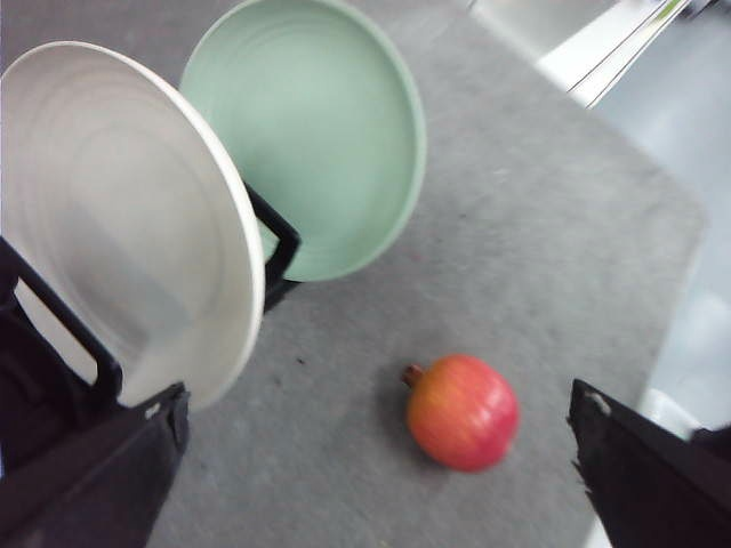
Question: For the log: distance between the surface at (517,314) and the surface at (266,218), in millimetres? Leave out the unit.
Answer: 271

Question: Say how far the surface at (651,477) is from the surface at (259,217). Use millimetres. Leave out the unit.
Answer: 331

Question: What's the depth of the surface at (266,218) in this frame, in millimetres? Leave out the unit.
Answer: 378

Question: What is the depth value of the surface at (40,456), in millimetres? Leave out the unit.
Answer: 301

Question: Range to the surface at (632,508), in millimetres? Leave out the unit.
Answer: 94

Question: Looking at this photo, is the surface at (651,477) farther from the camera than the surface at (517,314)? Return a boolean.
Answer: False

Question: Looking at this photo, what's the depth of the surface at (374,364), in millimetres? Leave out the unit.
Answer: 427

